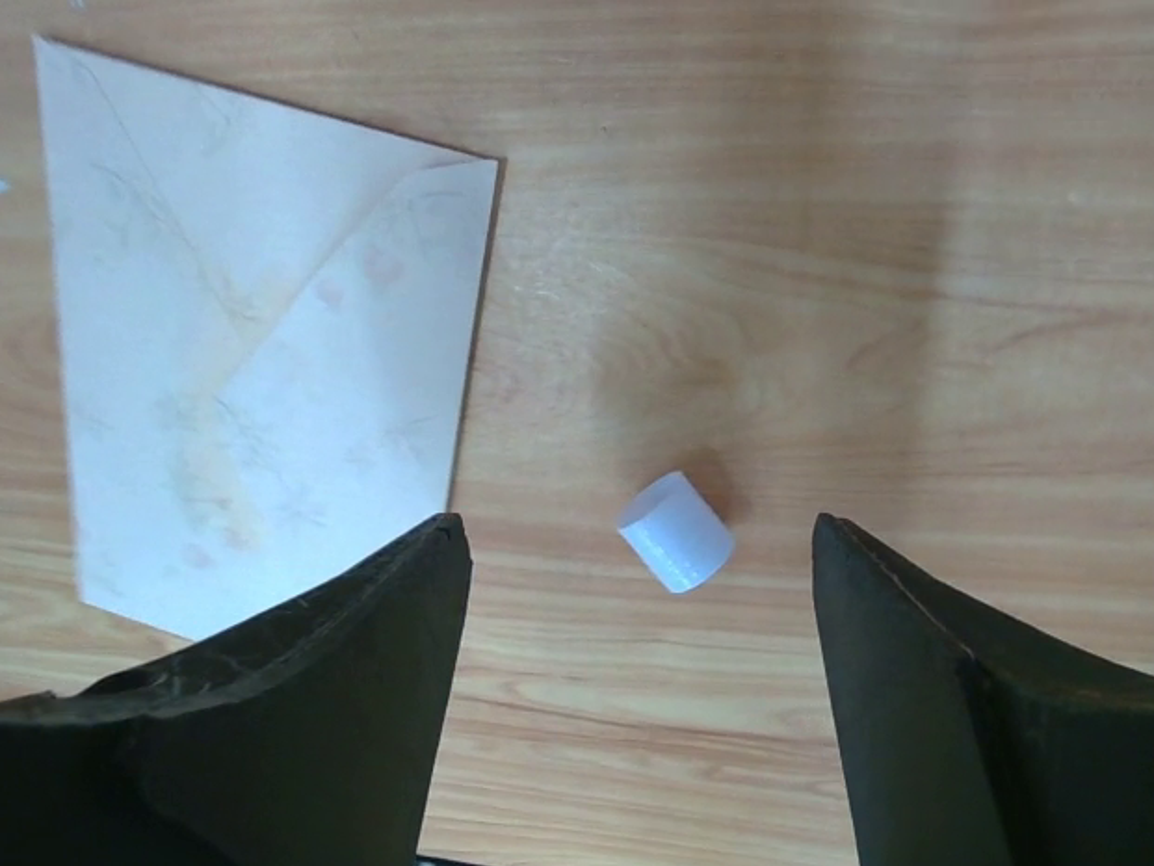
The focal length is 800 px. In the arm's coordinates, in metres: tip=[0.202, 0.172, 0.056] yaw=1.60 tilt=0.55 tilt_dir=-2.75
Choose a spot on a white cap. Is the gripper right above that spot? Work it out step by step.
White cap: at (671, 528)
Going straight down, the gripper lands at: (655, 451)
Error right in the picture ≈ 0.008 m
Error up in the picture ≈ -0.011 m
Picture right, in the arm's axes = (cos(yaw), sin(yaw)) = (cos(1.60), sin(1.60)) = (-0.029, 1.000)
Picture up, in the arm's axes = (-sin(yaw), cos(yaw)) = (-1.000, -0.029)
Move = error right × picture right + error up × picture up = 0.008 × (-0.029, 1.000) + (-0.011) × (-1.000, -0.029) = (0.011, 0.008) m
Target = tip + move = (0.202, 0.172) + (0.011, 0.008) = (0.213, 0.180) m
Distance to move = √(0.011² + 0.008²) = 0.014 m
Lined up (within 0.02 m)? 0.014 < 0.02, so yes
